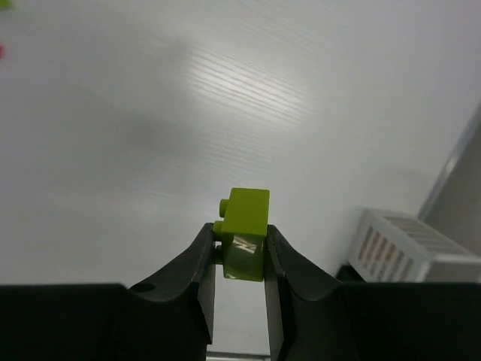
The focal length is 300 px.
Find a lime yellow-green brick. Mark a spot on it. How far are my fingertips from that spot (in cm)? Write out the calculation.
Where the fingertips would meet: at (240, 227), depth ≈ 14.9 cm
Lime yellow-green brick: at (248, 210), depth ≈ 13.7 cm
Ahead = object depth − fingertip depth = 13.7 − 14.9 = -1.2 cm
Right of the fingertips ≈ 0.4 cm
Down from the fingertips ≈ -0.9 cm
Distance = √(ahead² + right² + down²) = √((-1.2)² + 0.4² + (-0.9)²) = 1.6 cm
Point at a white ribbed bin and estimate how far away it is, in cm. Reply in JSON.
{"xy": [406, 244], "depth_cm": 29.3}
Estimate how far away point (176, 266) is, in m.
0.089
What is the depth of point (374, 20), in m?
0.286
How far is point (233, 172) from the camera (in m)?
0.311
